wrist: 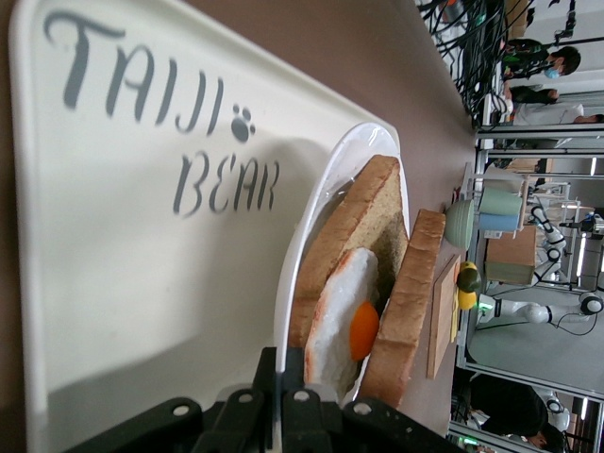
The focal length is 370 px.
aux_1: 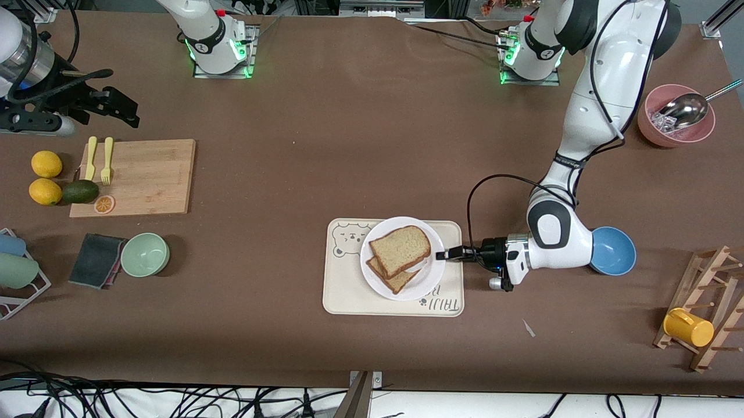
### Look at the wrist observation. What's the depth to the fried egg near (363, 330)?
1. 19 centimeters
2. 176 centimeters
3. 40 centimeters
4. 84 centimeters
1

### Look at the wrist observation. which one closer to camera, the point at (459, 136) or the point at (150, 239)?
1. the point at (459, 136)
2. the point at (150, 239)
2

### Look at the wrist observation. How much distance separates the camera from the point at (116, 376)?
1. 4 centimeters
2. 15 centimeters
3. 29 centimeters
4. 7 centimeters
2

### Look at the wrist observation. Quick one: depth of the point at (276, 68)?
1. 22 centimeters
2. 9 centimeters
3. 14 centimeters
1

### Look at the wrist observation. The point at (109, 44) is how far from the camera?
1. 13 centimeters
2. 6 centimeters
1

